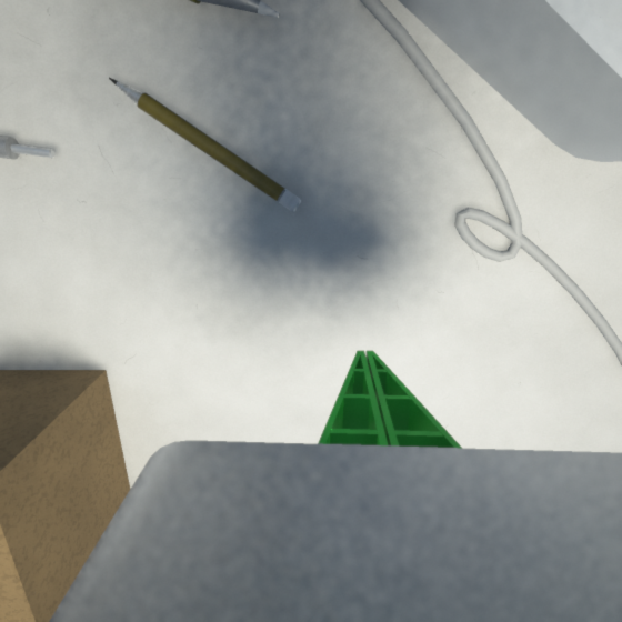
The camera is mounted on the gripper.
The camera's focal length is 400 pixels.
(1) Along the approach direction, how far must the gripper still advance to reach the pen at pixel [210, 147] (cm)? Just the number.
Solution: 6.2
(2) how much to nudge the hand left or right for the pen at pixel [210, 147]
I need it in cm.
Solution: left 6.6
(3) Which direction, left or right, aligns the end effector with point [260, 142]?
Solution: left
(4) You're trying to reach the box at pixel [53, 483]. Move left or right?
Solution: left
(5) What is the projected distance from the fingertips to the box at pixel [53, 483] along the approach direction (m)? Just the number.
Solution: 0.010
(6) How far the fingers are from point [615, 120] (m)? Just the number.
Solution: 0.119
